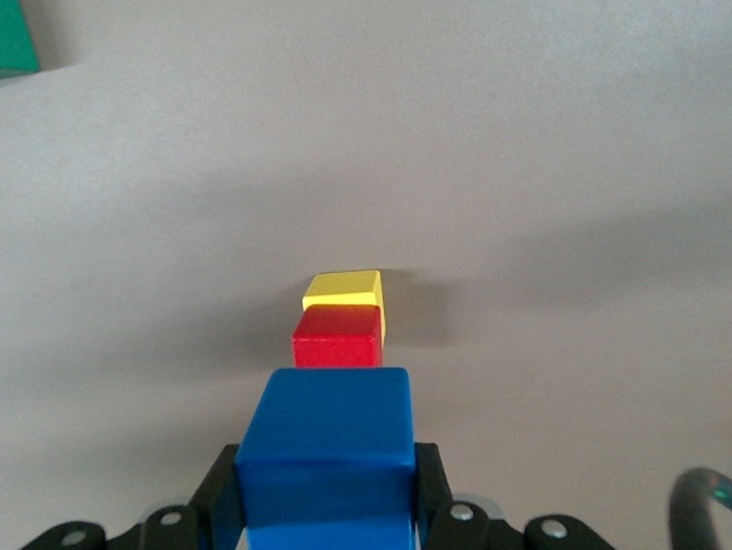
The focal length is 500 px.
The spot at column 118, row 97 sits 0.35 m from the camera.
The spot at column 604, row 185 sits 0.34 m from the camera.
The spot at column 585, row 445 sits 0.41 m from the camera.
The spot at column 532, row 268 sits 0.36 m from the camera.
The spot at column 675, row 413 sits 0.39 m from the camera.
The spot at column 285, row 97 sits 0.34 m from the camera.
